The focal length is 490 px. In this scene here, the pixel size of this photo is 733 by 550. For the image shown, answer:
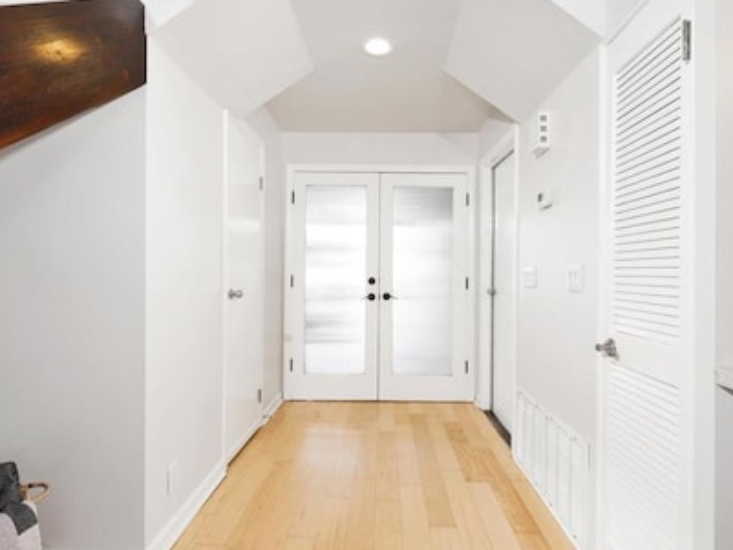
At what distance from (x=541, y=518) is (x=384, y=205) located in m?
2.69

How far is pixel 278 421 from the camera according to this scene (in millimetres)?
3596

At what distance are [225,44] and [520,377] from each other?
2227mm

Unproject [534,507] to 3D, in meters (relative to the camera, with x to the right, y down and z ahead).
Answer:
(0.79, 1.09, 2.24)

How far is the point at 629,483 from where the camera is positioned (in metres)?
1.59

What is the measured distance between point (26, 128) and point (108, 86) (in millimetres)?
328

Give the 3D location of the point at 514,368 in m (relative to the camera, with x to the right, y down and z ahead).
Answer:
(0.86, 0.54, 2.78)

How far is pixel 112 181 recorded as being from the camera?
1.76 metres

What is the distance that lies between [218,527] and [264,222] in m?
2.08

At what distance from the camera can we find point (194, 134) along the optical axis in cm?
225

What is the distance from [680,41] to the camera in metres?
1.31

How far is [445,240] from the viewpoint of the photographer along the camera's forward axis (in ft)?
13.6

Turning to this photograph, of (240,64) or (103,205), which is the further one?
(240,64)

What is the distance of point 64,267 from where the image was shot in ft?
5.73

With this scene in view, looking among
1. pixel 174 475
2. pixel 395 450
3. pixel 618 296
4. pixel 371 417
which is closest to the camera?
pixel 618 296

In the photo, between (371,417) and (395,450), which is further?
(371,417)

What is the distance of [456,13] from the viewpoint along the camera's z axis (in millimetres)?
2272

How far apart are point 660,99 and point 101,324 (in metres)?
1.96

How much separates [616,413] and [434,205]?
2.73 meters

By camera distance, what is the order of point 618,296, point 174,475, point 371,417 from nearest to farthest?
1. point 618,296
2. point 174,475
3. point 371,417

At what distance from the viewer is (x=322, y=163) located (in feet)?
13.6

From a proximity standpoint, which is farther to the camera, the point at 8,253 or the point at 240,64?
the point at 240,64

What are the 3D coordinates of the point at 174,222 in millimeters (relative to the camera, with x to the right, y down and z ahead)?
(-792, -219, 2031)
